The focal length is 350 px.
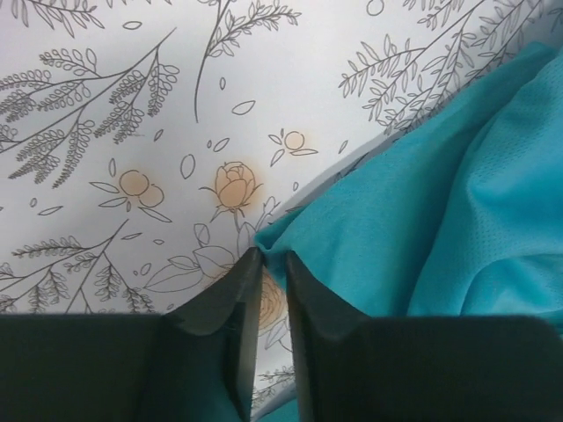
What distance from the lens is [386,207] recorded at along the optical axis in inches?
5.76

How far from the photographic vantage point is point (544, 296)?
0.516 ft

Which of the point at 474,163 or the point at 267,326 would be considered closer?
the point at 474,163

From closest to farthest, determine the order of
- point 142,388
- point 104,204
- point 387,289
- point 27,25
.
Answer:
point 142,388
point 27,25
point 104,204
point 387,289

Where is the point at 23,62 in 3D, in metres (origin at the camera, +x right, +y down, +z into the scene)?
(-0.082, -0.049, 0.111)

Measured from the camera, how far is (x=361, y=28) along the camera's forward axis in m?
0.124

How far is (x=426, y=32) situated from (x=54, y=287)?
7.02 inches

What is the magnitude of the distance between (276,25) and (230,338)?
10.6 centimetres

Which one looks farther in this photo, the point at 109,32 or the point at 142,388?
the point at 109,32

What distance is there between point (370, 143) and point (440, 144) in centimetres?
2.8

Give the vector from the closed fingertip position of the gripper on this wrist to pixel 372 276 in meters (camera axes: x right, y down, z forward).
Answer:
(0.046, 0.011, 0.009)

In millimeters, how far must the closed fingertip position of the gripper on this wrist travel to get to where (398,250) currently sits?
57

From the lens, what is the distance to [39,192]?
12.6cm

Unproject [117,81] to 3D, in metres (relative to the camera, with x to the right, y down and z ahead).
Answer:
(-0.054, -0.046, 0.117)

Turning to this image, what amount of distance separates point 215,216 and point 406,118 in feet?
0.289

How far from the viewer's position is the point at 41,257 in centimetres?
13.6

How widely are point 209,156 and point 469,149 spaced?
100mm

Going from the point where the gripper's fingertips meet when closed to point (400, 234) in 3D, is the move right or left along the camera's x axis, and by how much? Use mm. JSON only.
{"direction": "right", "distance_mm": 57}

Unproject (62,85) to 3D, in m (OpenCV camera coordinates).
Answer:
(-0.072, -0.043, 0.115)

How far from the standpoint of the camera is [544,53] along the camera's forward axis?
0.131 metres

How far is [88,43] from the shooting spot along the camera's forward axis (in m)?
0.112

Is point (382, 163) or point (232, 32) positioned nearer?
point (232, 32)

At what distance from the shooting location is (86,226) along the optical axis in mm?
134

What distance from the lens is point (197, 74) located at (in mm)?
121

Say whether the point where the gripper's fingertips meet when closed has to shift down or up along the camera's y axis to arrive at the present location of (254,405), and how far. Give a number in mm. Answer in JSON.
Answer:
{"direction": "down", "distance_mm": 86}

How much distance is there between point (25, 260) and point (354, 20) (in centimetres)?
15.5

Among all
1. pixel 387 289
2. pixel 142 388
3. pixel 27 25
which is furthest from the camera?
pixel 387 289
